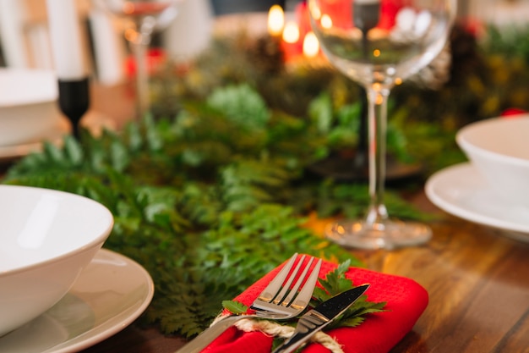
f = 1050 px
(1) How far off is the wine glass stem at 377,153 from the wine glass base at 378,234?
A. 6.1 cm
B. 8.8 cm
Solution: A
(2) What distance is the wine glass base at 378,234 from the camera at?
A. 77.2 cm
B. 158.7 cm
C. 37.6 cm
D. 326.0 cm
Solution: A
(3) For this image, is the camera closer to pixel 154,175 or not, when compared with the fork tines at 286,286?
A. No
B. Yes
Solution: A
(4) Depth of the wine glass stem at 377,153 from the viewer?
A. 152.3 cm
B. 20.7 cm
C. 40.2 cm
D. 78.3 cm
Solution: D
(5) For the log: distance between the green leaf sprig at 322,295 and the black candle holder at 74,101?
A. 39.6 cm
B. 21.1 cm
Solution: A
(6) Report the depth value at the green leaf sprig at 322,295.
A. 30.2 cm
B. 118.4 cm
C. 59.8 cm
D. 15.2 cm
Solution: C
